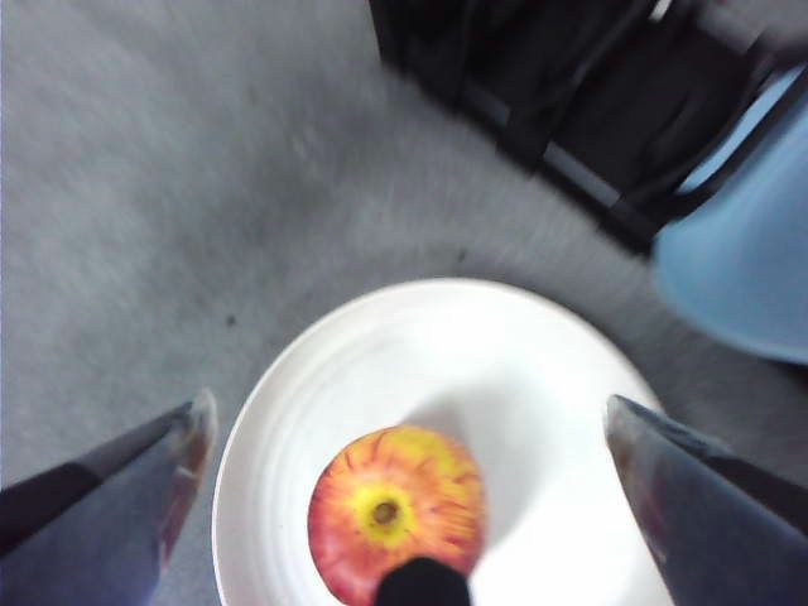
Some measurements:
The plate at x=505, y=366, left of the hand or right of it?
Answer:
right
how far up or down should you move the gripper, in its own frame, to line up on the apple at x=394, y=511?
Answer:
Move 6.8 cm down.
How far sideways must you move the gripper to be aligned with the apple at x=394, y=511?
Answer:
0.7 cm to the left, roughly.
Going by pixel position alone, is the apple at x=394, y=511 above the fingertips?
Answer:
No.
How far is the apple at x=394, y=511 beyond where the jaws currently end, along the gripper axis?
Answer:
It's 4.3 cm.
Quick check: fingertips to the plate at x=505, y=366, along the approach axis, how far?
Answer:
11.8 cm along the approach axis.
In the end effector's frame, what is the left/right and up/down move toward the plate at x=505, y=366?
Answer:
Move the gripper 4.3 cm to the right and 5.0 cm down.
